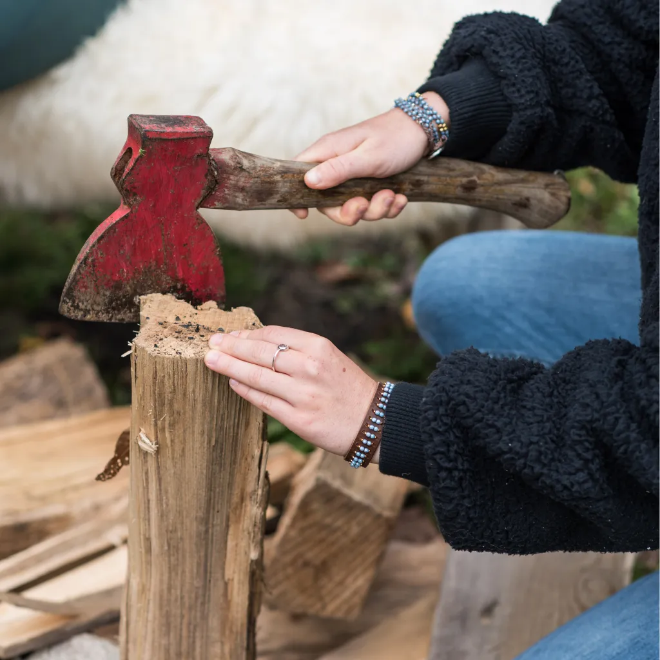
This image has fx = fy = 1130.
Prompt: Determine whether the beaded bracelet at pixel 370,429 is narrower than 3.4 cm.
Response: Yes.

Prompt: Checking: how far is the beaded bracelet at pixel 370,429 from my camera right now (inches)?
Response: Approx. 28.6 in.

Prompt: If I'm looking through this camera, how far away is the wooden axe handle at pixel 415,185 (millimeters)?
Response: Approx. 877 mm.

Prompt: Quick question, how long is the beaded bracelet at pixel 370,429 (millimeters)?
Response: Approx. 58 mm.

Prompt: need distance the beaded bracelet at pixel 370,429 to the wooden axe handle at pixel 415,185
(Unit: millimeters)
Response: Approx. 234 mm.

